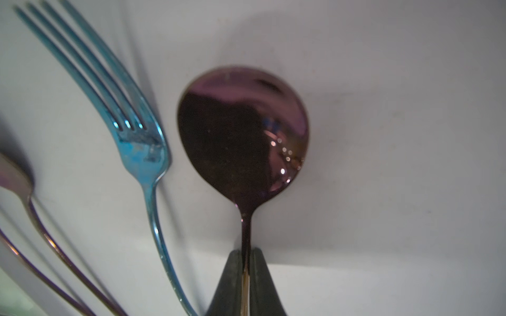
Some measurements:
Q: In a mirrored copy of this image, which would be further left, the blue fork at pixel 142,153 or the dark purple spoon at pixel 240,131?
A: The dark purple spoon
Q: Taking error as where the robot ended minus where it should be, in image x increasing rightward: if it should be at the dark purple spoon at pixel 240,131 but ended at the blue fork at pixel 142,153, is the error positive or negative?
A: Negative
